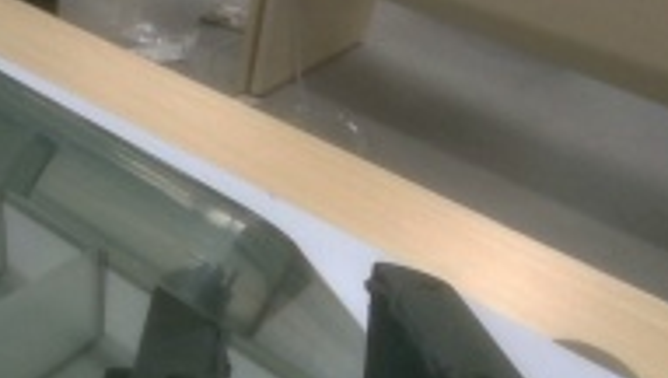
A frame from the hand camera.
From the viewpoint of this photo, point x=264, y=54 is 1865mm away.
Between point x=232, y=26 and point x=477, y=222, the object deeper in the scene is point x=232, y=26.
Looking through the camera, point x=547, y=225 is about 1733mm away.
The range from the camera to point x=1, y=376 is 208mm.
